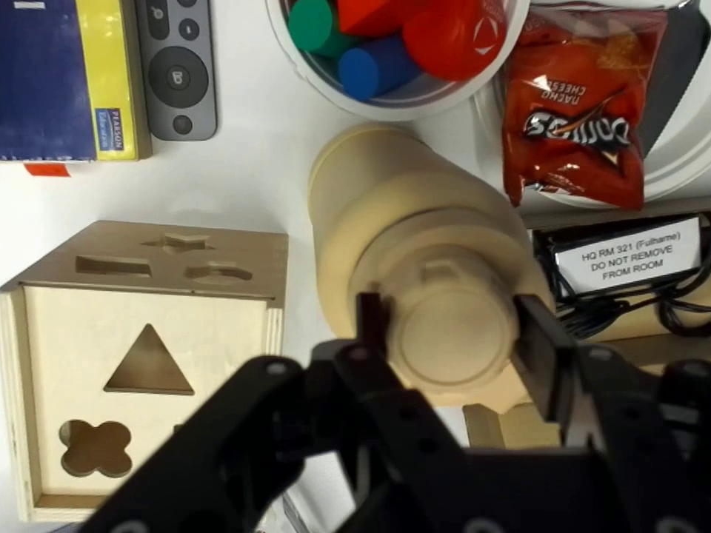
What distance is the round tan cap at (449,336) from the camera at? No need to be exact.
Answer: Around 15 centimetres.
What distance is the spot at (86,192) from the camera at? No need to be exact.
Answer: Around 39 centimetres.
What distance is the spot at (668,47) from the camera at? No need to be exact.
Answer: Around 39 centimetres.
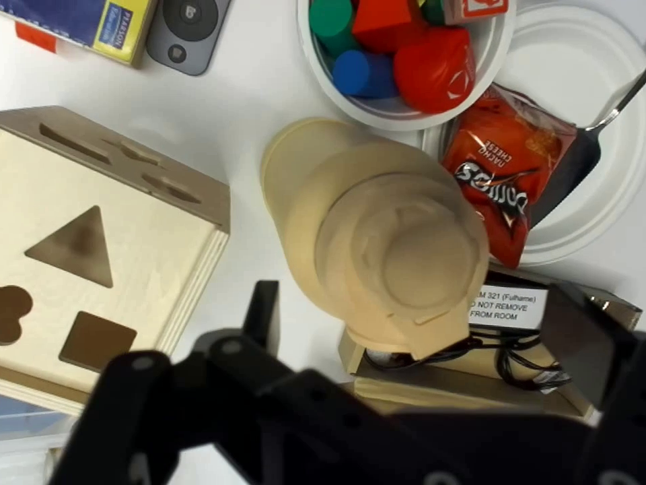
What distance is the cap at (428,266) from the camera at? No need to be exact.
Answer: Around 17 centimetres.
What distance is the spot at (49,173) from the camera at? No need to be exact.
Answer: Around 26 centimetres.
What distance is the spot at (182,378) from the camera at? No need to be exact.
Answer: Around 11 centimetres.
